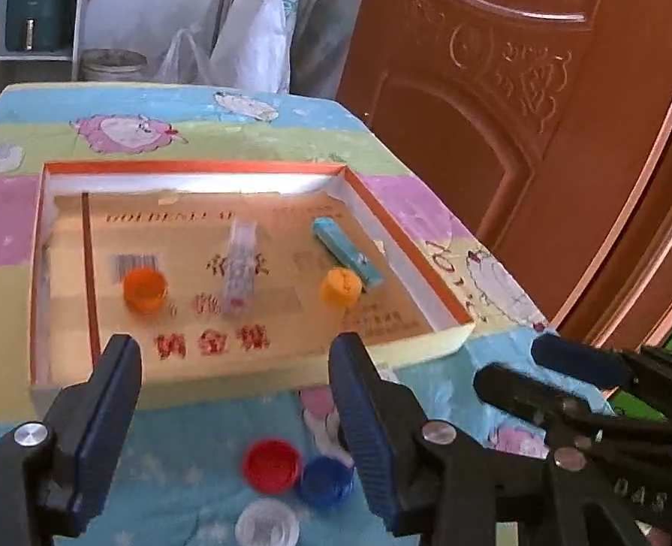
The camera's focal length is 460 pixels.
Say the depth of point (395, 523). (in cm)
About 7.3 centimetres from the camera.
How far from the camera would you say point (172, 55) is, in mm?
I'd estimate 1178 millimetres.
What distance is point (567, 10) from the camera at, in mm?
The depth is 576 millimetres.
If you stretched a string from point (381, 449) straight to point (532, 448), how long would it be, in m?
They're about 0.274 metres apart.
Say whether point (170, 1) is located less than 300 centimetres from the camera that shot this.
yes
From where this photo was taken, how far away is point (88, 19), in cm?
Looks like 153.3 centimetres.
